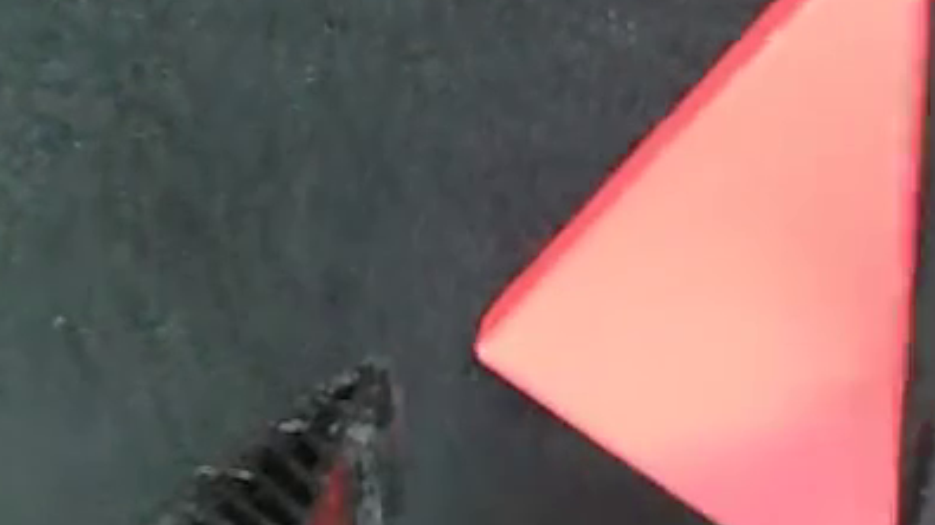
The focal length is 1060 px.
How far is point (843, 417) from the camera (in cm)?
13.7
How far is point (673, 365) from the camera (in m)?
0.134
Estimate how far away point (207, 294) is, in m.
0.141
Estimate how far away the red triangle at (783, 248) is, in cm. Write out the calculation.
True size ≈ 4.1 cm
Edge pixels: (563, 233), (912, 257)
Size in the image = √((912 - 563)² + (257 - 233)²) = 350 px
Distance = focal length × true size / size in the image = 1060 × 4.1 / 350 = 12.4 cm
